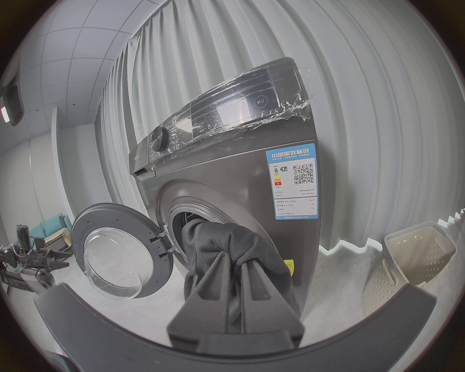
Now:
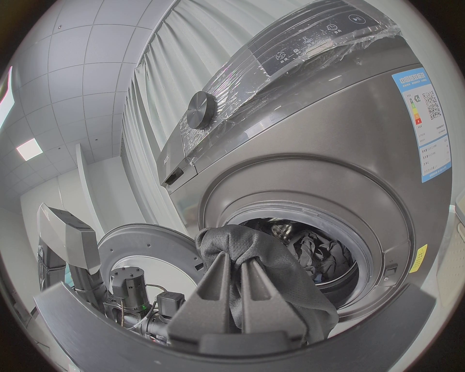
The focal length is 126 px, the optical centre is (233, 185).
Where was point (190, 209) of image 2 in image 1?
[151, 195]
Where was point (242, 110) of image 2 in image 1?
[180, 151]
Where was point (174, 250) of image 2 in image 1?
[136, 226]
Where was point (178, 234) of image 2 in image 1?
[141, 215]
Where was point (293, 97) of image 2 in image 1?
[205, 153]
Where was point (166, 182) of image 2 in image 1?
[135, 173]
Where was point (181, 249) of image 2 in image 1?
[141, 225]
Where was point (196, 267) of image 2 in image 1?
[150, 240]
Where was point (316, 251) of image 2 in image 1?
hidden
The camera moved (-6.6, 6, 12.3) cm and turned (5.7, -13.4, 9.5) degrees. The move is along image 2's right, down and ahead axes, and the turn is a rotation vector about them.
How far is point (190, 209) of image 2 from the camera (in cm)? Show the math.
In image 1: (151, 195)
Lens distortion: too large to triangulate
Depth by eye ≈ 32.1 cm
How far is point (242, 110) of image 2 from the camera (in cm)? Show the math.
In image 1: (180, 151)
Lens distortion: too large to triangulate
Depth by eye ≈ 13.9 cm
